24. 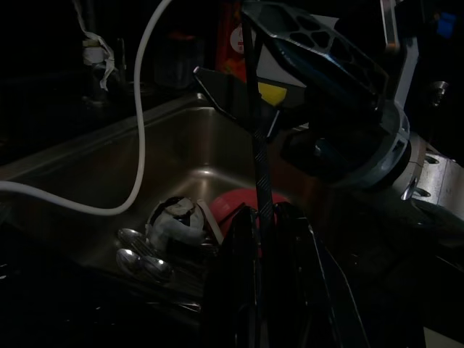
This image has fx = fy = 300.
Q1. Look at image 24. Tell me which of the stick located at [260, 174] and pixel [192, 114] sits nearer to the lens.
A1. The stick located at [260, 174] is in front.

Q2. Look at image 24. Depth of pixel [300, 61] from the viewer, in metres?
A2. About 0.106 meters from the camera.

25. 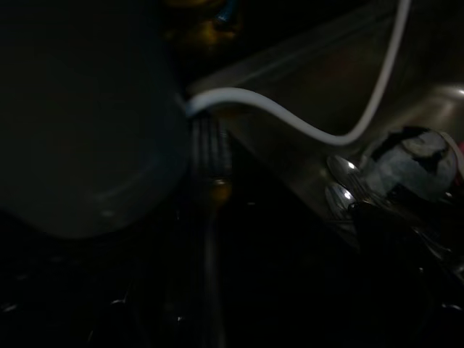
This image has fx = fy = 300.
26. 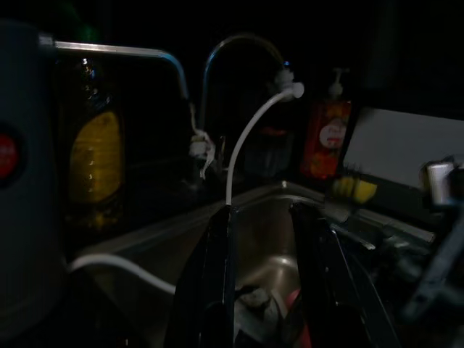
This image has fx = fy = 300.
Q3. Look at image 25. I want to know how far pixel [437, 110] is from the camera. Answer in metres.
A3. Close to 0.462 meters.

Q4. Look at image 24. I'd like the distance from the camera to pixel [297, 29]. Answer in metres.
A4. Depth: 0.104 meters.

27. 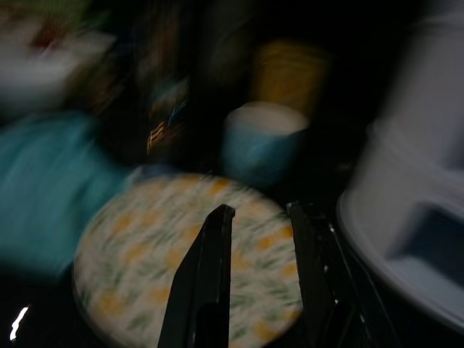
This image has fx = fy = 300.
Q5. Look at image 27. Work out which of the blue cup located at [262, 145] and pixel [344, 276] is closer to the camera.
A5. Should be pixel [344, 276].

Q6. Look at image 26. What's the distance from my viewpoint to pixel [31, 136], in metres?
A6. It's roughly 0.204 meters from the lens.

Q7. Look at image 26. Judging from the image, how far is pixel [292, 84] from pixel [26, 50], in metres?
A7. Just about 0.429 meters.

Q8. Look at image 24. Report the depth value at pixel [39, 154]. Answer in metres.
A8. Approximately 0.381 meters.

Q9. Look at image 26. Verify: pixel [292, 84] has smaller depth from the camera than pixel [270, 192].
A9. yes

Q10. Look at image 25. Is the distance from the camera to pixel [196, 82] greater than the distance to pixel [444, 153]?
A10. no

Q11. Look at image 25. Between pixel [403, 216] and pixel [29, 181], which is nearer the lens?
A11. That would be pixel [29, 181].

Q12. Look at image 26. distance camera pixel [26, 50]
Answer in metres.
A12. Pixel [26, 50] sits about 0.191 meters away.

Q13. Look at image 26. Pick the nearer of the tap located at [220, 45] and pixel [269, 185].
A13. The tap located at [220, 45] is closer to the camera.

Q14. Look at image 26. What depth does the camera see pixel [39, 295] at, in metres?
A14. It's about 0.242 meters away.

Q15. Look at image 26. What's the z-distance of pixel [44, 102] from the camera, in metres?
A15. 0.214 meters.

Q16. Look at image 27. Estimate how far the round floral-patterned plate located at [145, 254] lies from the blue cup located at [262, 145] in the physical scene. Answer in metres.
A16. They're about 0.184 meters apart.

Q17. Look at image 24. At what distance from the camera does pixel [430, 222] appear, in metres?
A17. Close to 0.192 meters.

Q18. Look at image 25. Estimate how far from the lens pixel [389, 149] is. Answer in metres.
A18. I'd say 0.382 meters.

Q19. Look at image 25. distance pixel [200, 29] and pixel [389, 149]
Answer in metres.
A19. About 0.279 meters, straight-line.

